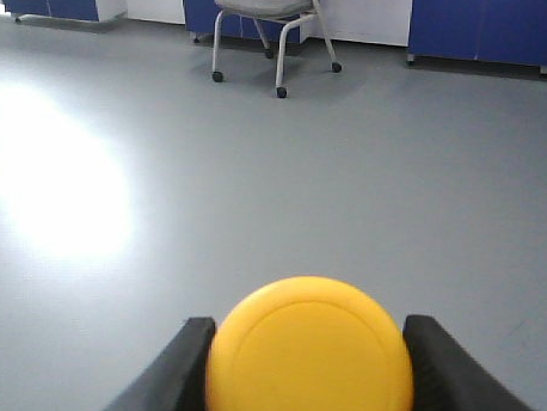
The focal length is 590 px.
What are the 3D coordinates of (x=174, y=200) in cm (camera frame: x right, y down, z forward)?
(-36.4, -2.0, 221.8)

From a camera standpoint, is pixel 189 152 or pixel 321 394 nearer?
pixel 321 394

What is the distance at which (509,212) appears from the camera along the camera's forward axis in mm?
2064

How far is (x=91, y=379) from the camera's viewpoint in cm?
147.9

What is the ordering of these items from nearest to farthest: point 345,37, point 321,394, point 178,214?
point 321,394, point 178,214, point 345,37

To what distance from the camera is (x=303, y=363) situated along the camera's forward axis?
0.316ft

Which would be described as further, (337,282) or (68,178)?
(68,178)

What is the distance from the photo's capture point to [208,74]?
343.6cm

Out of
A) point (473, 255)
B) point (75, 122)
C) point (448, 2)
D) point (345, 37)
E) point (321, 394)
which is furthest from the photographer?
point (345, 37)

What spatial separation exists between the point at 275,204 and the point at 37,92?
1.758 m

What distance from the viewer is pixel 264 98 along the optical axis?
3099 mm

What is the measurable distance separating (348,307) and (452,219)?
2.033m

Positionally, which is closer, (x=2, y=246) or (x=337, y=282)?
(x=337, y=282)

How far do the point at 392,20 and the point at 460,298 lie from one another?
2.469 m

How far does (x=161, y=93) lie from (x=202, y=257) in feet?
5.055

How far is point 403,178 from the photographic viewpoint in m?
2.302

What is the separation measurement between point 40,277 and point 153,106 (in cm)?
138.6

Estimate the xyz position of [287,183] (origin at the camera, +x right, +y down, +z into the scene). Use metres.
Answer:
(0.054, -0.086, 2.304)

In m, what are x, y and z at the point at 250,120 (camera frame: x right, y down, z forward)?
(-0.111, -0.412, 2.858)

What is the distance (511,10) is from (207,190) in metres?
1.997

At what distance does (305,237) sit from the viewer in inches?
77.92

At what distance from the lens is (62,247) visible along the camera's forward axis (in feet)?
6.496

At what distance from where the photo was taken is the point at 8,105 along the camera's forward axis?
310.6 cm
